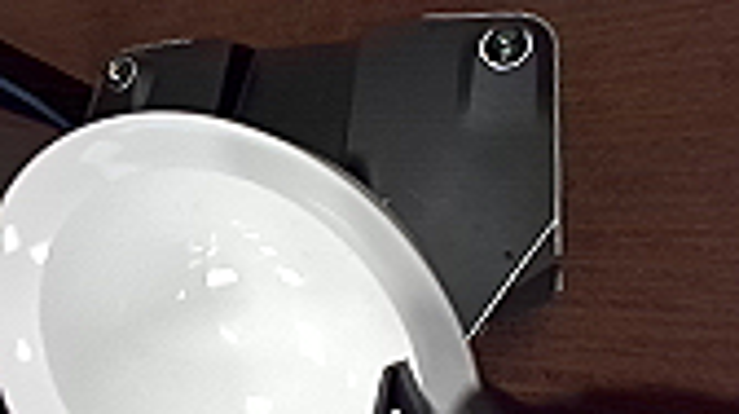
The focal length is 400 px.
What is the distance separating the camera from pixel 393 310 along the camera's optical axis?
141 mm

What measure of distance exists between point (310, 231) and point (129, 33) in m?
0.88

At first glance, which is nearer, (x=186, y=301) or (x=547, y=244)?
(x=186, y=301)

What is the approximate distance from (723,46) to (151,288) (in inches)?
25.99

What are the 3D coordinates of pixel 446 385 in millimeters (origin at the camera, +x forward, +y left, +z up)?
(138, -27, -62)

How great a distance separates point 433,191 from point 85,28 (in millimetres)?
892

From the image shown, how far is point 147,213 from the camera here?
0.15 meters

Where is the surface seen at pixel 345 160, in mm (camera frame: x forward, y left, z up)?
(455, 27, 53)

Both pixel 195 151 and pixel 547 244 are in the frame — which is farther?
pixel 547 244

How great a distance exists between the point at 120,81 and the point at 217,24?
0.20 meters

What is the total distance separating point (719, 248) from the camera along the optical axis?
492 mm

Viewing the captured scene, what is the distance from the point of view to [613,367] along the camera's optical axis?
1.875 feet

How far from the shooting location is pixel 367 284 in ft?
0.47

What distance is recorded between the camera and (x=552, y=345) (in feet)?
1.61

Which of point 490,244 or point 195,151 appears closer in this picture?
point 195,151

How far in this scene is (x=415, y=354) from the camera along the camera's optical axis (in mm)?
141

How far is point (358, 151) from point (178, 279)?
1.020ft

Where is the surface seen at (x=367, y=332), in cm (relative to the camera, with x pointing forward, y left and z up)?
(14.9, 0.0, -4.7)

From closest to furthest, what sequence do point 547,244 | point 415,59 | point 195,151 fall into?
point 195,151, point 547,244, point 415,59

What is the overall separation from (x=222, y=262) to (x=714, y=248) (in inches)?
23.29

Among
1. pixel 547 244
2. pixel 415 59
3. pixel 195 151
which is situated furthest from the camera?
pixel 415 59

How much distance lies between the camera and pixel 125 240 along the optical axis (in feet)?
0.52

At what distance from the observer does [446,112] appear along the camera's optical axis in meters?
0.44
